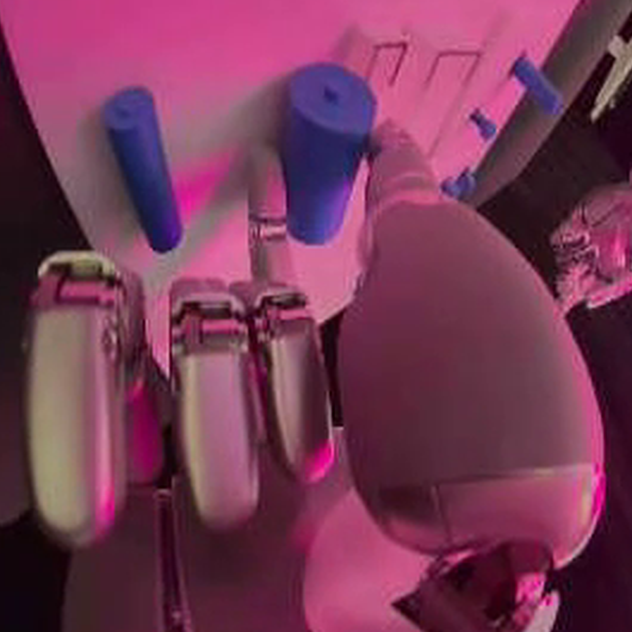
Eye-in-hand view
Pixel (261,115) — depth in centimeters?
Answer: 11.2
Estimate the camera's range to pixel (237,125). [centimeters]
Answer: 10.9
What is the true 3D distance from pixel (299,29) to pixel (590,144) in centimeters?
Answer: 203.9
